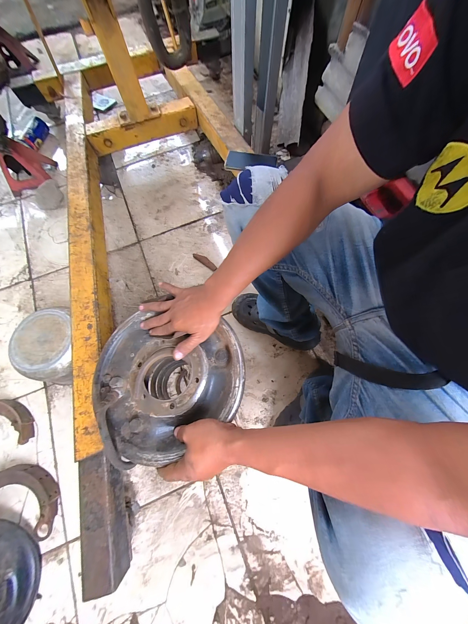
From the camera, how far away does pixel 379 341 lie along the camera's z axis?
12.48 inches

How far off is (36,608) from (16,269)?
0.930 m

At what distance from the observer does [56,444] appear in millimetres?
593

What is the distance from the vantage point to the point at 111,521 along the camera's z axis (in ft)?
1.376

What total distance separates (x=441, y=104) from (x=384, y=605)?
1.314ft

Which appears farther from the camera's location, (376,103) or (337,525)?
(337,525)

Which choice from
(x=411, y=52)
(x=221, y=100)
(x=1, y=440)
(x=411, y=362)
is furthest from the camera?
(x=221, y=100)

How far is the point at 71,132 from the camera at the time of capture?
71.7 cm

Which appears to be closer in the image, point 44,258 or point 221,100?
point 44,258

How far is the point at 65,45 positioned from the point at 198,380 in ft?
5.616

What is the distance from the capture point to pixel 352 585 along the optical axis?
19.7 cm

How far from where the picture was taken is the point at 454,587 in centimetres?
17.7

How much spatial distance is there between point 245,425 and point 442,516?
489 millimetres

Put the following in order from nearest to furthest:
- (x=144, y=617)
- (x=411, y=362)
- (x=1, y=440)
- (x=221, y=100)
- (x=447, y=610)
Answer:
(x=447, y=610) < (x=411, y=362) < (x=144, y=617) < (x=1, y=440) < (x=221, y=100)

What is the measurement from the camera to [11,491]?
1.845ft

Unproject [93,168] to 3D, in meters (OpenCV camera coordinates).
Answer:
(-0.482, -0.495, 0.729)

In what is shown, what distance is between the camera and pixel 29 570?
49.5 centimetres

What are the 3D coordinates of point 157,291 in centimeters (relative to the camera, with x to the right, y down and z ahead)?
(-26.8, -7.0, 74.0)

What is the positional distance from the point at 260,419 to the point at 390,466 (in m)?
0.457

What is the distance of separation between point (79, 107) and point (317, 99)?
834 millimetres

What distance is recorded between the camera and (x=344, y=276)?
347 mm

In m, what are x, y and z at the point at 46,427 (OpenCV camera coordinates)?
(-0.538, 0.329, 0.606)
